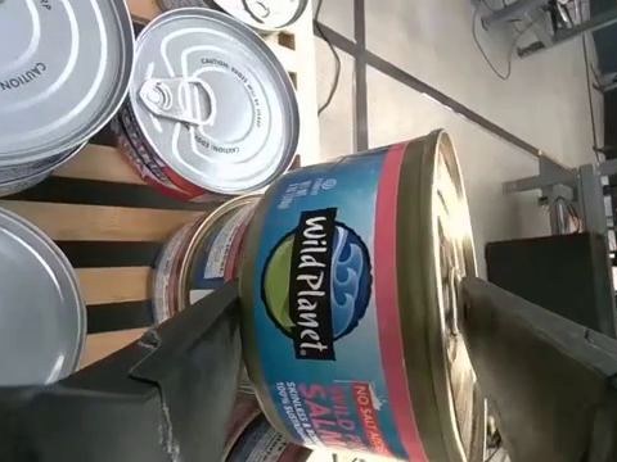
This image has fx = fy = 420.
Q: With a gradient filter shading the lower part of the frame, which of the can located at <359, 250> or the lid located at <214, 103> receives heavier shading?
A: the can
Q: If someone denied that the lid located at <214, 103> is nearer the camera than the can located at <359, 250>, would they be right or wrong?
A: right
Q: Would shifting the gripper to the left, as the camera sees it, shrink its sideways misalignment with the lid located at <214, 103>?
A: yes
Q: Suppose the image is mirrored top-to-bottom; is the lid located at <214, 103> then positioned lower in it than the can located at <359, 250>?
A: yes
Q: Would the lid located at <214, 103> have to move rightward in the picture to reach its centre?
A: yes
